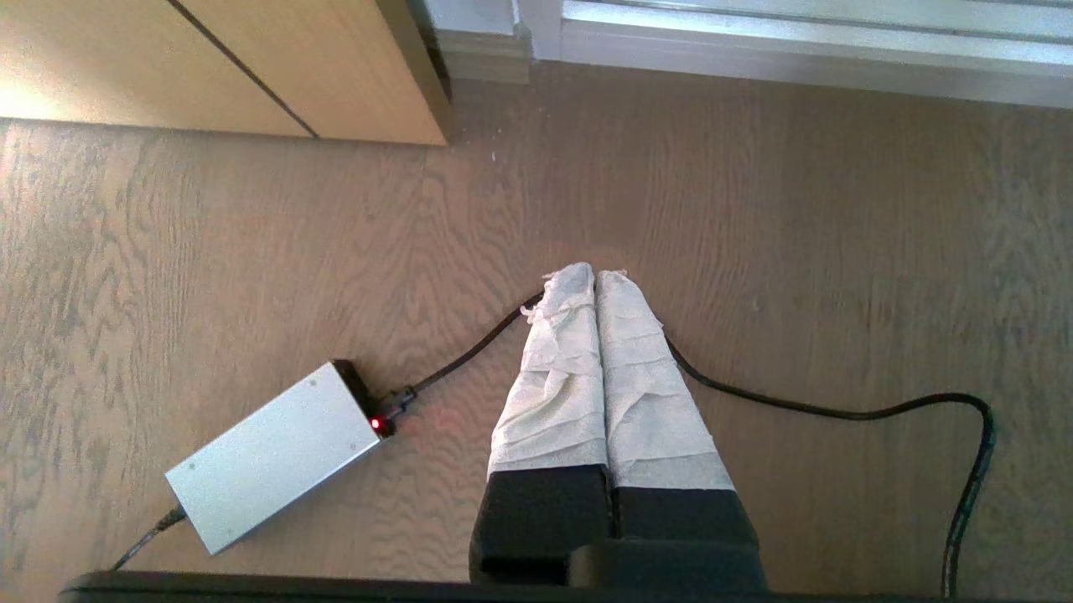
<question>gripper aperture needed for the small grey power box at (307, 434)?</question>
<answer>Approximately 10.0 centimeters.</answer>
<question>What's the end-to-end length of the small grey power box at (307, 434)?</question>
<answer>About 22.0 centimeters.</answer>
